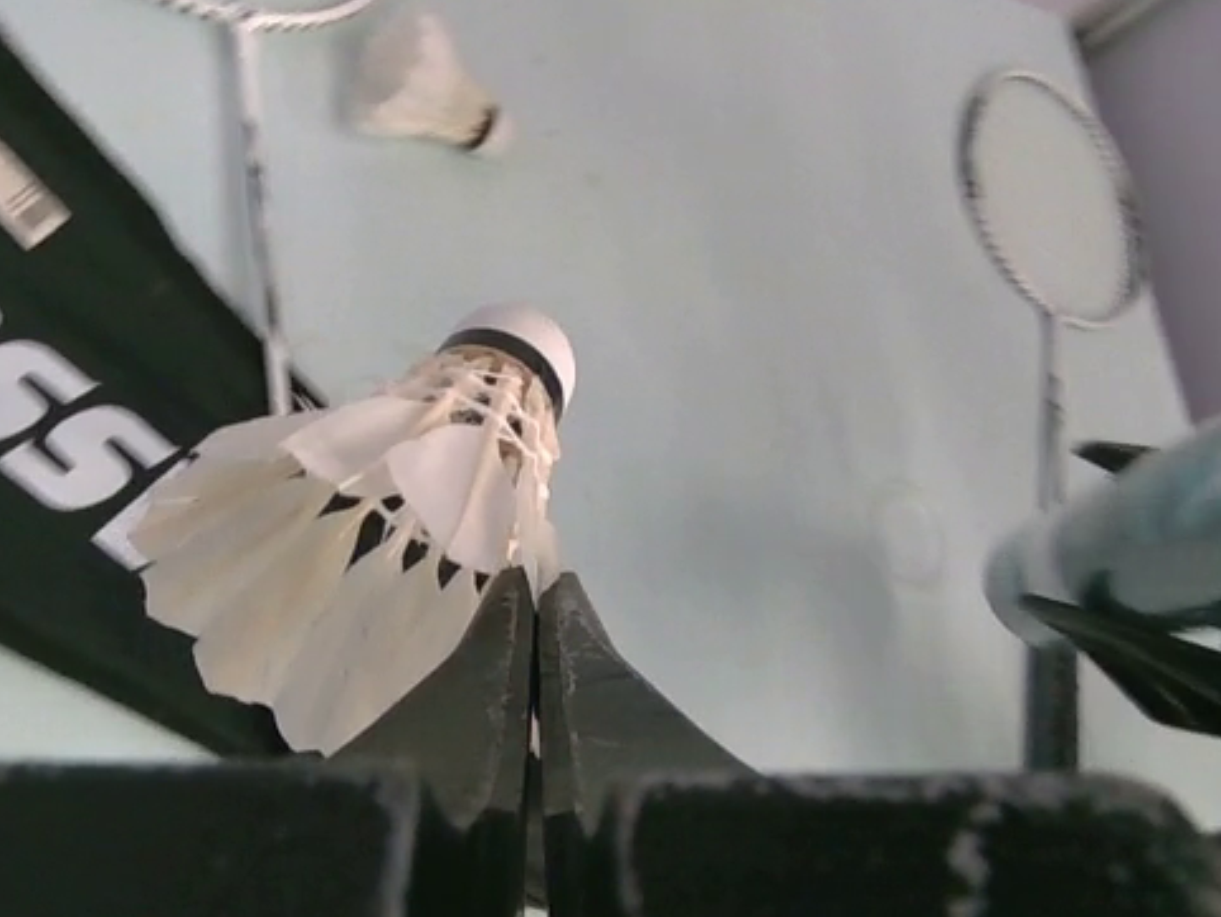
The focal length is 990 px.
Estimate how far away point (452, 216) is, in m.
0.526
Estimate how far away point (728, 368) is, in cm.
58.7
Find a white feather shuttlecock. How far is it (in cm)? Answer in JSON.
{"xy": [325, 548], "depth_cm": 17.4}
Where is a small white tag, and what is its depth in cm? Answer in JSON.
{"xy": [3, 186], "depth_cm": 40.9}
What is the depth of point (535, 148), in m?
0.566
